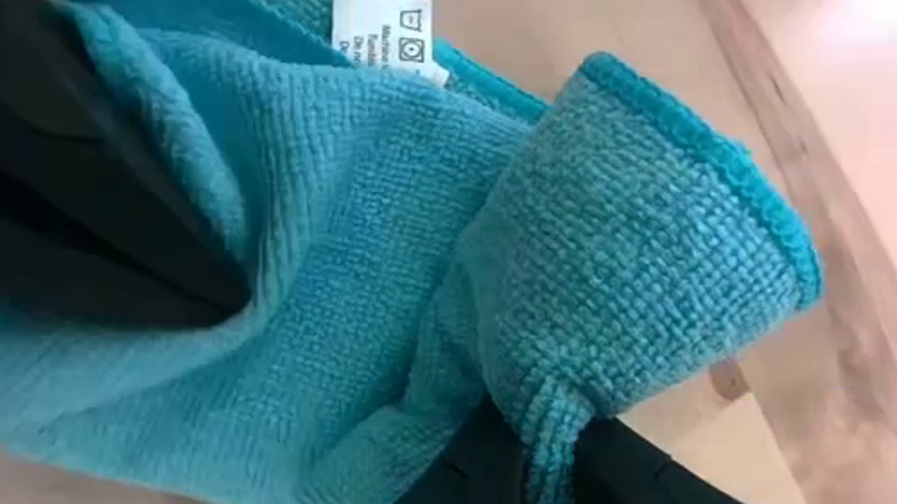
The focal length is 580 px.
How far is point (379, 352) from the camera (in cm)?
11.2
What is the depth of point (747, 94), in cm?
14.7
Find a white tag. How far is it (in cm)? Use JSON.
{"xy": [383, 20], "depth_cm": 11.5}
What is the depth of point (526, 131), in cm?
11.7
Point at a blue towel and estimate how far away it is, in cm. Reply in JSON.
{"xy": [503, 244], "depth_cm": 9.4}
